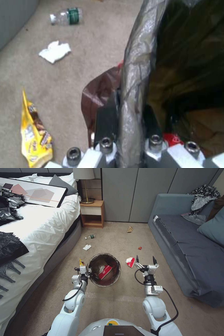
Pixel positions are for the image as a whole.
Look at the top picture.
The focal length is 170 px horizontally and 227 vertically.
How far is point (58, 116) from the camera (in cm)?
53.1
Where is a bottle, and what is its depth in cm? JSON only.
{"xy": [66, 16], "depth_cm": 89.0}
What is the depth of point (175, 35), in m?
0.149
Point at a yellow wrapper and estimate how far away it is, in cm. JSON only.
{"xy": [35, 136], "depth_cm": 45.9}
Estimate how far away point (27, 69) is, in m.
0.633
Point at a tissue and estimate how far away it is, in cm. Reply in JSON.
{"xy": [54, 51], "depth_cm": 72.5}
